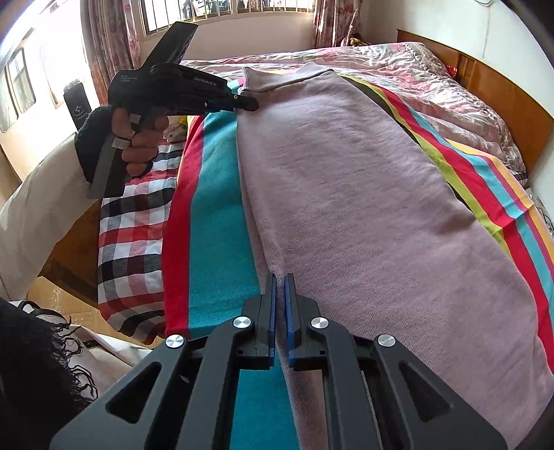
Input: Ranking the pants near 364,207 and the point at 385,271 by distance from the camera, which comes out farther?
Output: The pants near 364,207.
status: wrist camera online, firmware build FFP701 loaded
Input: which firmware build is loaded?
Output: the loaded firmware build is FFP701.
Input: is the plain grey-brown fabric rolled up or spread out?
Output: spread out
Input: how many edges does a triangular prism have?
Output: nine edges
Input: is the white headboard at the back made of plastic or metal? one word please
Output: wood
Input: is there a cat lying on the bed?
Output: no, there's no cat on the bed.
